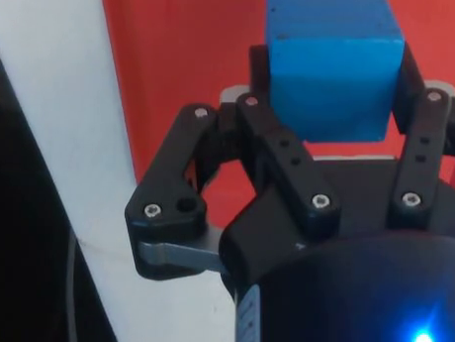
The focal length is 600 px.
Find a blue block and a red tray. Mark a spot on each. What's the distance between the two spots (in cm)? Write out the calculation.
Blue block: pixel (332, 60), depth ≈ 19.4 cm
Red tray: pixel (182, 9), depth ≈ 38.9 cm
Gap in the image plane ≈ 9.2 cm
Depth gap = 38.9 − 19.4 = 19.5 cm
Total distance = √(gap in the image plane² + depth gap²) = √(9.2² + 19.5²) = 21.6 cm
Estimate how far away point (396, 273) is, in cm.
11.2
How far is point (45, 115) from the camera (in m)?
0.47
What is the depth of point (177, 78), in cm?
42.9
